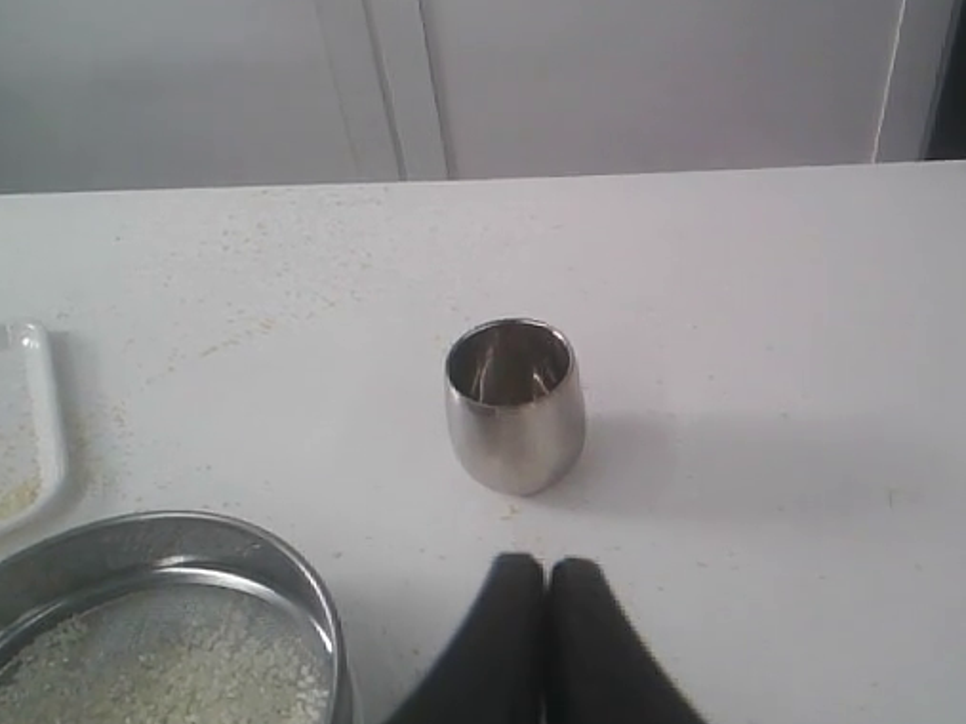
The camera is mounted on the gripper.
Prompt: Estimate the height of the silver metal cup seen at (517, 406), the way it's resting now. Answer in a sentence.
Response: It stands 7.5 centimetres high.

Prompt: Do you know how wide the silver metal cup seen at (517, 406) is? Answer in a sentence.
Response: It's about 7.1 centimetres across.

